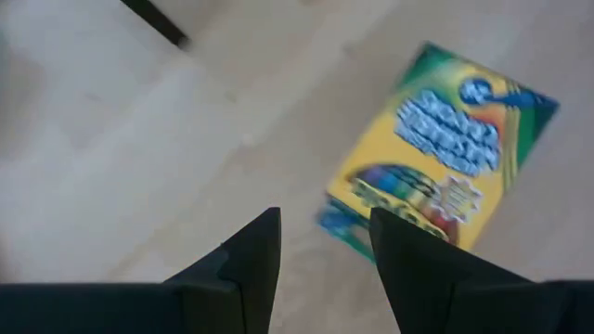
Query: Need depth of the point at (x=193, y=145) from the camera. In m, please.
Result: 0.205
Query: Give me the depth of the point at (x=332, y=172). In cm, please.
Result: 18.3
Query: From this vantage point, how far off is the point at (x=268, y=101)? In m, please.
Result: 0.200
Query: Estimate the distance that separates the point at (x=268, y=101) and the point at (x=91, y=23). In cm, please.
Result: 17.2
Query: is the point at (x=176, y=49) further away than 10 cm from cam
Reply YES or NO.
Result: YES.
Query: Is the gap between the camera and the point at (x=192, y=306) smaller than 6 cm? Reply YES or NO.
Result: YES.
